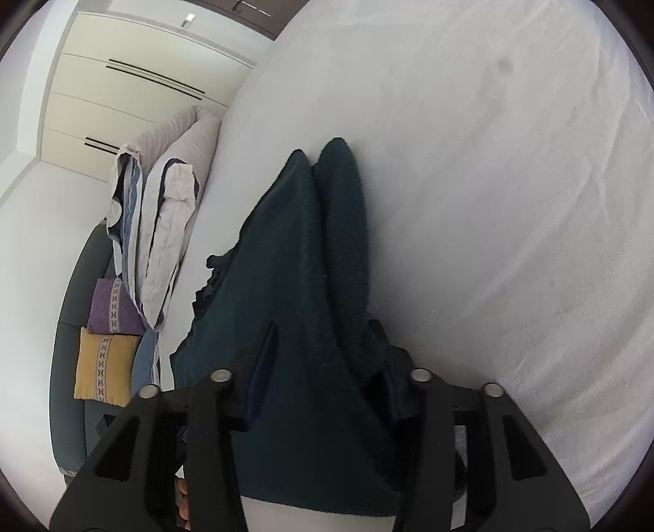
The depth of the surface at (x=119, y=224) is 0.78 m.
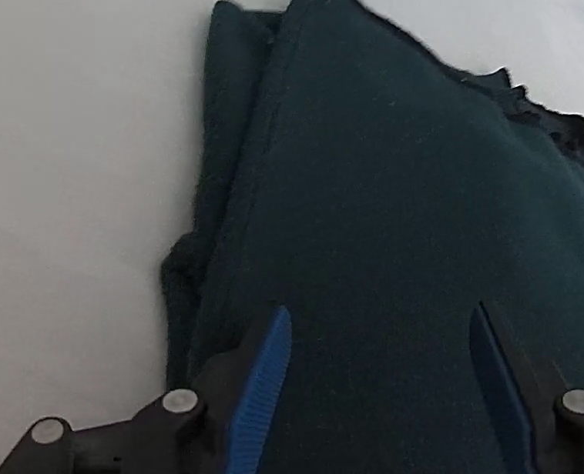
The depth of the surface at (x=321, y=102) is 0.22 m.
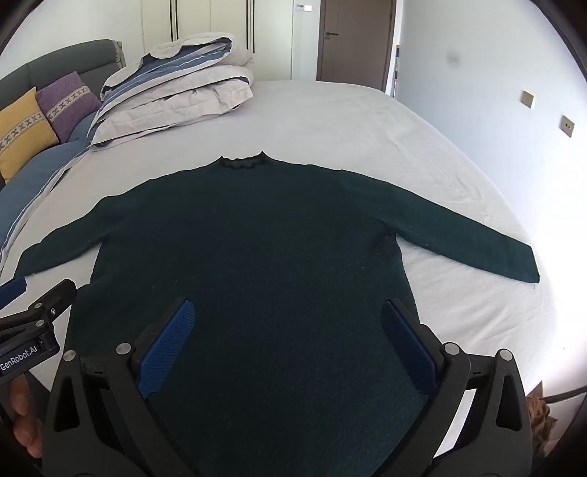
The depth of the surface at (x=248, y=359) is 0.21 m.
